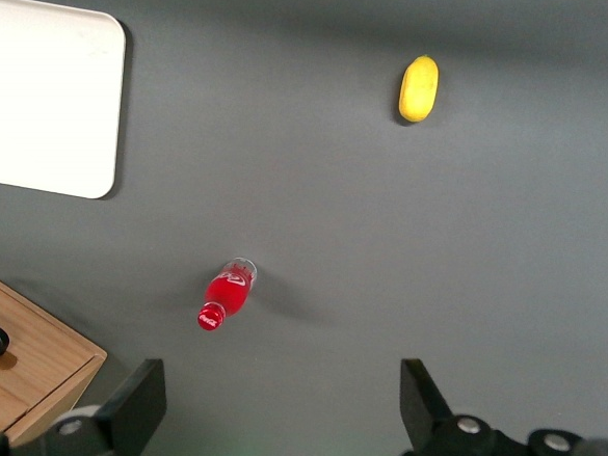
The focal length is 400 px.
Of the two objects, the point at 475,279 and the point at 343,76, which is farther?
the point at 475,279

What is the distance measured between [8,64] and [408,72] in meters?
0.589

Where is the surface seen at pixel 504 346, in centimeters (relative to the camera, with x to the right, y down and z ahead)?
(33.3, 19.7, 65.9)

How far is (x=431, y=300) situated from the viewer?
0.647 m

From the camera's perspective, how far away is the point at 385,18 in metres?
0.576

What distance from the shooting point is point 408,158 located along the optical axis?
1.999ft

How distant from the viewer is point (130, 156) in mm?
615

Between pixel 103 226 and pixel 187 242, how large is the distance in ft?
0.448

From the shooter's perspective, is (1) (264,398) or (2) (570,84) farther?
(1) (264,398)

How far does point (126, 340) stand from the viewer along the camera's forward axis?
667mm

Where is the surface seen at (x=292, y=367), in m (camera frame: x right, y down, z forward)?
(-0.019, 0.234, 0.671)

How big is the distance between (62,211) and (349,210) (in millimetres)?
454

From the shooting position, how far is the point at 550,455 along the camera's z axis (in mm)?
85

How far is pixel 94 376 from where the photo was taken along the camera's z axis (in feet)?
2.174

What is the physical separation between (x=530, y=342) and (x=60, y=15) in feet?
2.916

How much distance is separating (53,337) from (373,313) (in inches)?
20.01

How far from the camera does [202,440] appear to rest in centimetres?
69.8

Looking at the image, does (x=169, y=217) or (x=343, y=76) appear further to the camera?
(x=169, y=217)

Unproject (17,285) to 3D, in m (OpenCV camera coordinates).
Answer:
(-0.473, 0.095, 0.652)

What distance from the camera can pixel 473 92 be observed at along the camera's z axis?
592 millimetres

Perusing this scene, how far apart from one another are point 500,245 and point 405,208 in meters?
0.163
